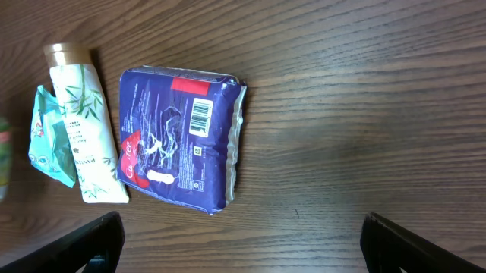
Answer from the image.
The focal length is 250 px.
Input: If the lens is focused on the barcode, should I tell the photographer to turn the focus nearer or farther to sharpen the teal pouch?
Output: Farther
Input: If a person looks straight into the lens, is the teal pouch on their left side relative to the barcode?
Output: No
Input: Suppose the barcode is rotated so it points at the teal pouch. Does it then point right or left in the camera's view?
Output: Left
Input: Which fits the blank to make this false, closer to or farther from: 'the barcode is ___ the camera than the teal pouch'?
Output: Farther from
